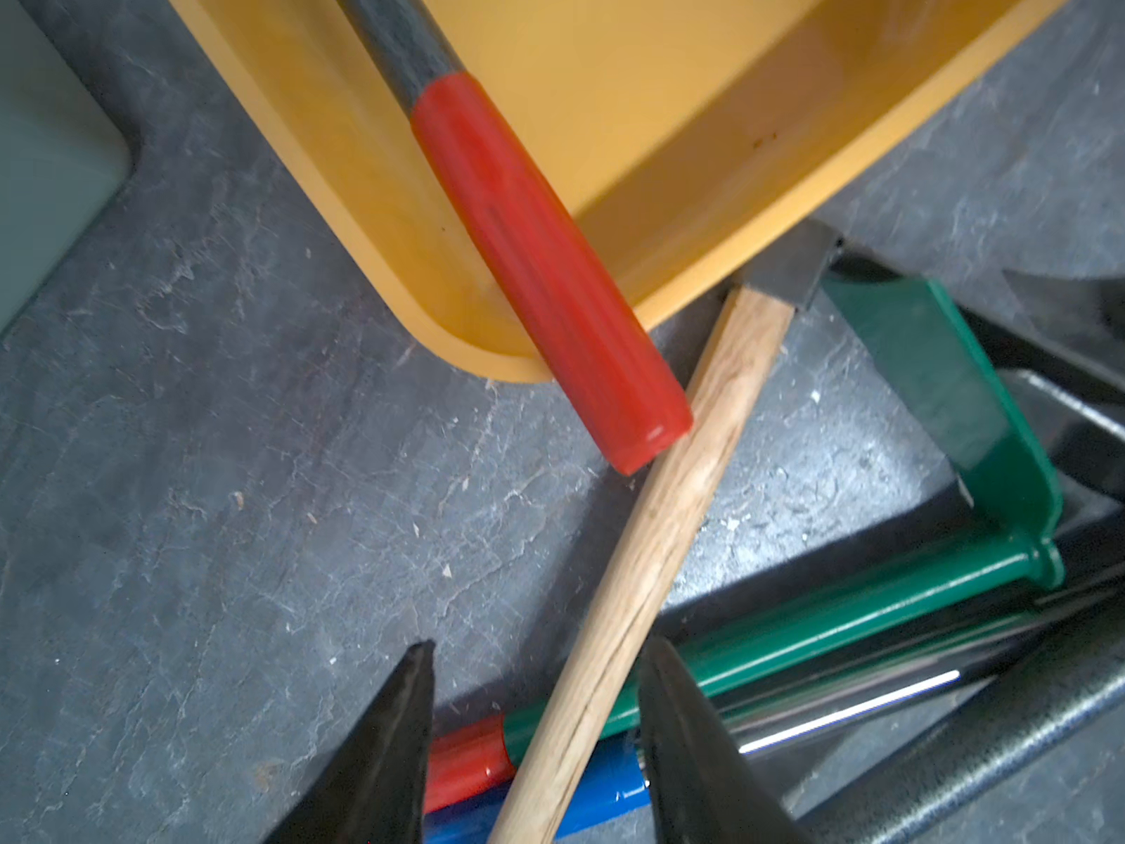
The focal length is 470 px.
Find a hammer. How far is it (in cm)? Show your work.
Location: (650, 525)
Opposite edges: (627, 521), (688, 550)
Apparent size = √((688 − 627)² + (550 − 521)²) = 68 px
True size ≈ 2.6 cm
Depth = focal length × true size ÷ apparent size = 470 × 2.6 ÷ 68 = 18.0 cm
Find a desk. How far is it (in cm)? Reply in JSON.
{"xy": [144, 512], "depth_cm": 24.4}
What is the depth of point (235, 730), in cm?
25.1
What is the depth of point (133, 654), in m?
0.253
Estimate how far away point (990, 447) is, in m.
0.169
